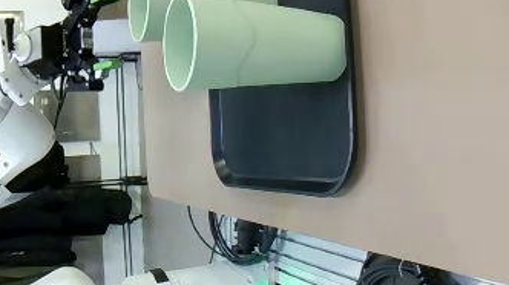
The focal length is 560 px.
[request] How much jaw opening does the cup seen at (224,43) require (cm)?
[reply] roughly 7.3 cm
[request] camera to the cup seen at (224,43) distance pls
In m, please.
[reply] It's about 0.441 m away.
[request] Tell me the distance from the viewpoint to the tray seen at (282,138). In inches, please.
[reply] I'd estimate 25.0 in.
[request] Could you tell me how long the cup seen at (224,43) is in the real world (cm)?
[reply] 17.1 cm or so.
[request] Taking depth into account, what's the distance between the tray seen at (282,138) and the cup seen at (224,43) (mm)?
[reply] It's about 214 mm.
